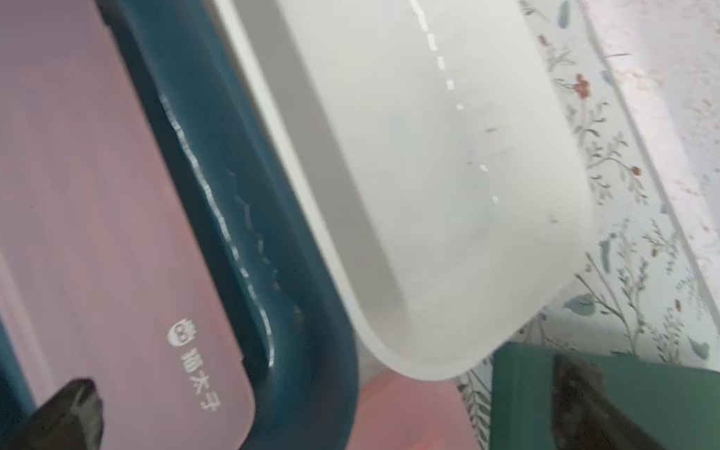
[request] Estimate depth: the green case at (678, 407). Report lengths in inches.
[reply] around 14.2 inches
[request] Which one is closer to the lens, point (444, 30) or point (577, 291), in this image?
[reply] point (444, 30)
[request] Estimate how far from the lens point (243, 90) is. Report lengths in inches.
[reply] around 7.1 inches
[request] How much is the distance from point (668, 137) to the green case at (678, 407)? Report lengths in inches.
[reply] around 8.2 inches
[request] Which of these two is further from the camera: point (569, 411), point (660, 268)?
[reply] point (660, 268)
[request] Depth estimate for point (634, 22), please. Report lengths in inches.
[reply] around 15.8 inches
[request] distance camera point (668, 137)
Report lengths in inches.
[reply] around 16.9 inches
